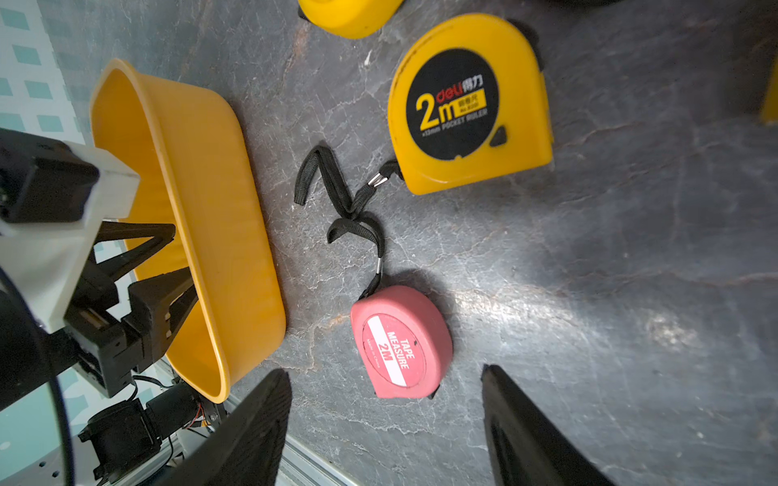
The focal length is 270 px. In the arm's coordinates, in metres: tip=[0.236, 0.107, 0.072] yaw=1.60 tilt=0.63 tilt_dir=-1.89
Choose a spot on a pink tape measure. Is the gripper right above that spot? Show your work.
Pink tape measure: at (400, 340)
Where the gripper would land: (455, 305)
Error right in the image ≈ -0.023 m
Error up in the image ≈ -0.019 m
Image right, in the arm's axes = (cos(yaw), sin(yaw)) = (cos(1.60), sin(1.60)) = (-0.029, 1.000)
Image up, in the arm's axes = (-sin(yaw), cos(yaw)) = (-1.000, -0.029)
Move = error right · image right + error up · image up = -0.023 · (-0.029, 1.000) + (-0.019) · (-1.000, -0.029) = (0.020, -0.022) m
Target = tip + move = (0.236, 0.107) + (0.020, -0.022) = (0.256, 0.085) m
Distance to move = √(0.020² + (-0.022)²) = 0.030 m
Lined up (within 0.02 m)? 0.030 ≥ 0.02, so no
